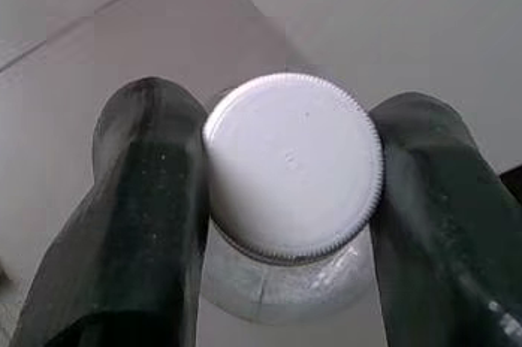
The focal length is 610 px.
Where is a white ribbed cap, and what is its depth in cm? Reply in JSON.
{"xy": [292, 144], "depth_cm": 8.7}
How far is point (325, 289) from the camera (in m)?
0.104
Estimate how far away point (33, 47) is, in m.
0.820
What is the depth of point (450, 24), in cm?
55.6
